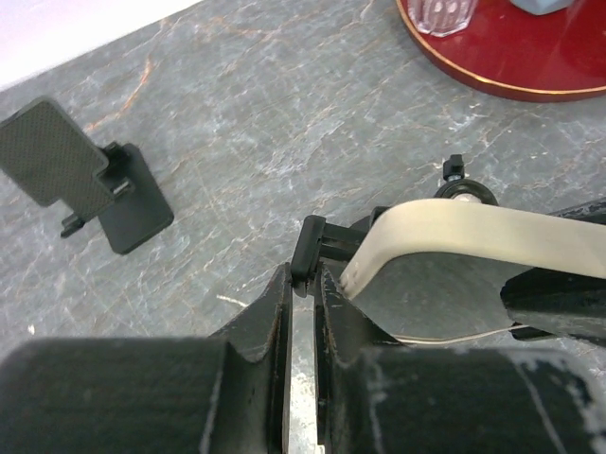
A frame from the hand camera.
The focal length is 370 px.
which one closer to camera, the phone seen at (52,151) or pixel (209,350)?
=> Pixel (209,350) is the nearer one.
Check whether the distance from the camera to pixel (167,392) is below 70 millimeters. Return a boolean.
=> True
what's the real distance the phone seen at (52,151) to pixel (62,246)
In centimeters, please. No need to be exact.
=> roughly 14 centimeters
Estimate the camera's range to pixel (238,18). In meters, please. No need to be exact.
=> 0.45 meters, roughly.
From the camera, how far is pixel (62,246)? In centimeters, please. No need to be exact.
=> 40 centimeters, roughly.
